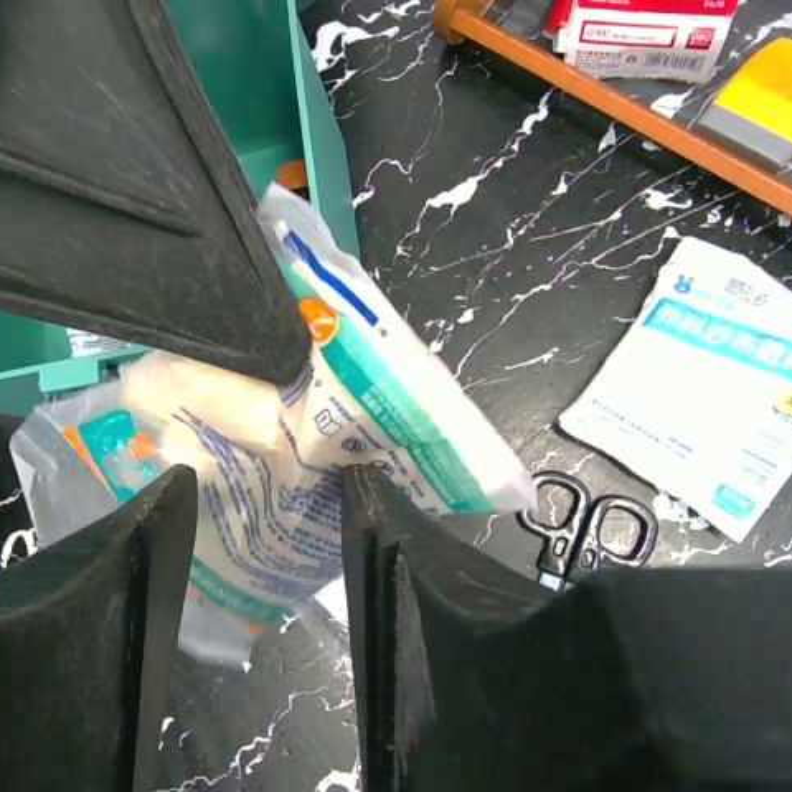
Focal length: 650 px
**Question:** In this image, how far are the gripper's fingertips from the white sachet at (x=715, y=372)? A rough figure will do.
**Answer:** approx 24 cm

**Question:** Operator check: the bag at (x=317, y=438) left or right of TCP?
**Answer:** Right, as far as I can tell.

